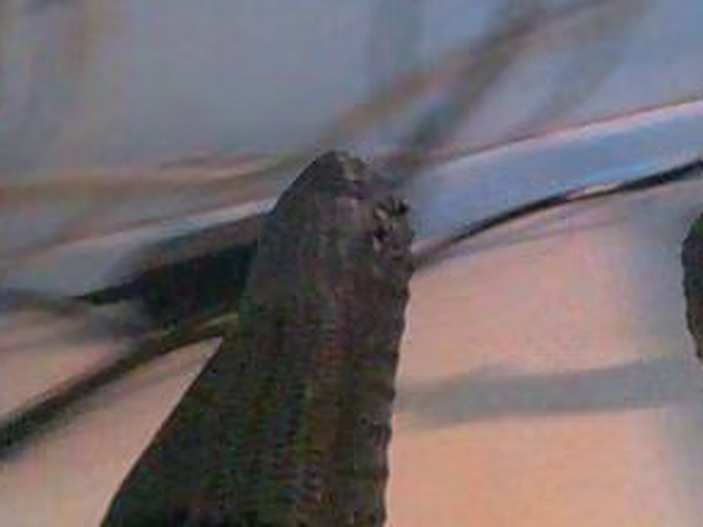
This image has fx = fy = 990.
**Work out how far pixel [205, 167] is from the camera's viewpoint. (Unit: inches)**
20.4 in

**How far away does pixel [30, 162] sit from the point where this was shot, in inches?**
21.0 in

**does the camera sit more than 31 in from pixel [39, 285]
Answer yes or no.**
no

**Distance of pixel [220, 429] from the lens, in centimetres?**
6.9 cm

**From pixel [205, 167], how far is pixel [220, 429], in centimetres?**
45.9 cm

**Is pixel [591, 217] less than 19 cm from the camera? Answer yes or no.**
no

